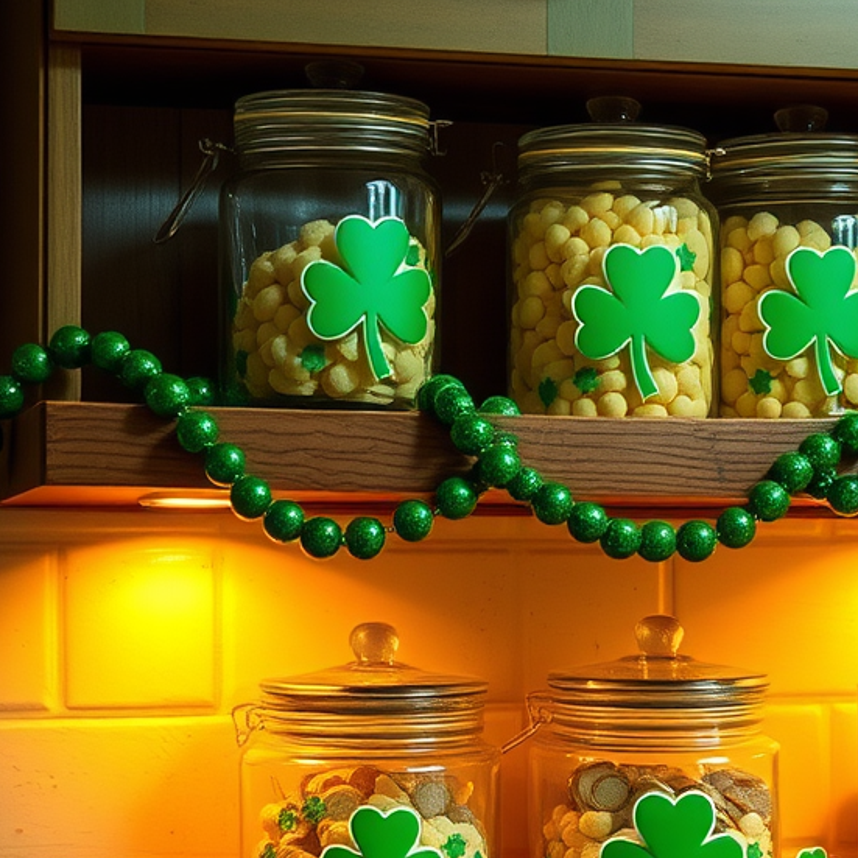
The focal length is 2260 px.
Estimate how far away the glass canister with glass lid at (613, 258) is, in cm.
144.8
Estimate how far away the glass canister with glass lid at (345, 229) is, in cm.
141.7
